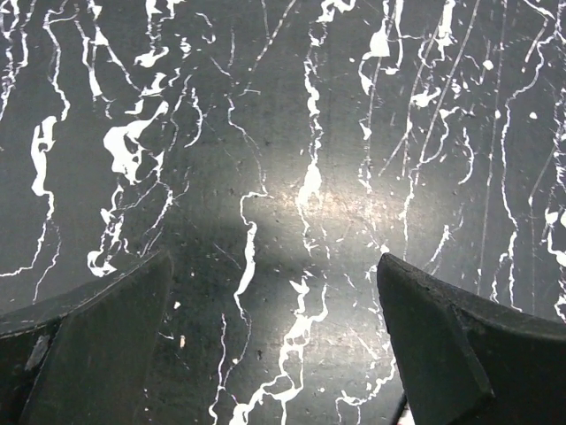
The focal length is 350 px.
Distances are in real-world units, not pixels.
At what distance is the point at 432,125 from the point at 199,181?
16.5 cm

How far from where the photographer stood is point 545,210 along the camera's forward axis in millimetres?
243

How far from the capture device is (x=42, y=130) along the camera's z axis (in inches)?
8.89

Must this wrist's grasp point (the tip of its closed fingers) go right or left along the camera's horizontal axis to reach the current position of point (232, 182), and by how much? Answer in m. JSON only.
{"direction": "left", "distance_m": 0.028}

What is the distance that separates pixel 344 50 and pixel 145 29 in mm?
136

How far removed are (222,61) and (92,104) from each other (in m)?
0.09

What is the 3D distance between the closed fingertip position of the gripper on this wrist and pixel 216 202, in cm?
9.4

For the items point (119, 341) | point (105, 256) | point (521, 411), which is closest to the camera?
point (521, 411)

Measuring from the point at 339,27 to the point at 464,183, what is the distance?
14.0 cm

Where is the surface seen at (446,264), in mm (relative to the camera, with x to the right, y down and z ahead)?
(117, 34, 238)

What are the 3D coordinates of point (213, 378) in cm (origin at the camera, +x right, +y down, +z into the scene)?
(-4.1, 10.7, 22.7)

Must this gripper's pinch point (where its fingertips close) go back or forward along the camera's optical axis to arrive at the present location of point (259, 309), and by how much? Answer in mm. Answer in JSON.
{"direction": "forward", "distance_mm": 81}

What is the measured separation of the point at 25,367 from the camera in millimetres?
65

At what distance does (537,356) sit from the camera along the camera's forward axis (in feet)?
0.19

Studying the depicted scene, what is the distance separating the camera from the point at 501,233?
0.24 meters

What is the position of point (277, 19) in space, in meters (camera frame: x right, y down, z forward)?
(0.000, -0.134, 0.237)

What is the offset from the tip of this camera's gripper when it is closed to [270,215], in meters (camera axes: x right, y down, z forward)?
(-0.003, -0.018, 0.083)

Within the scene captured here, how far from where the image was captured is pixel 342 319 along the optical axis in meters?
0.23

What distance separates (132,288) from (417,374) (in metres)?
0.09

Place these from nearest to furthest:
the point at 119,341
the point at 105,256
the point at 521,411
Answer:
the point at 521,411, the point at 119,341, the point at 105,256

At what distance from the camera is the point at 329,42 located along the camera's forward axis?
238mm

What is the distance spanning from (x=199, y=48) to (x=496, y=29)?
0.21 m

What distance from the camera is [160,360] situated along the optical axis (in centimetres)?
22.5

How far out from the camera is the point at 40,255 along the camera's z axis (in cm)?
22.3

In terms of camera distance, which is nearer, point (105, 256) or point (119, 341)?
point (119, 341)

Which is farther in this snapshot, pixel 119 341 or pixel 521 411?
pixel 119 341
